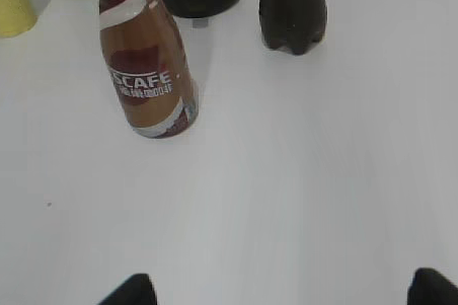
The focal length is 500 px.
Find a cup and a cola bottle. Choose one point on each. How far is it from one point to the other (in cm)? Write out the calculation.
Cup: pixel (1, 5), depth: about 43.2 cm
Cola bottle: pixel (292, 7), depth: about 38.5 cm
Offset across the image: about 25.1 cm
Depth offset = 43.2 - 38.5 = 4.7 cm
Total distance = sqrt(offset across the image^2 + depth offset^2) = sqrt(25.1^2 + 4.7^2) = 25.5 cm
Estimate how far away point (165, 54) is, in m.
0.315
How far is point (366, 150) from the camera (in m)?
0.350
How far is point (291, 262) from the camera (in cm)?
29.7
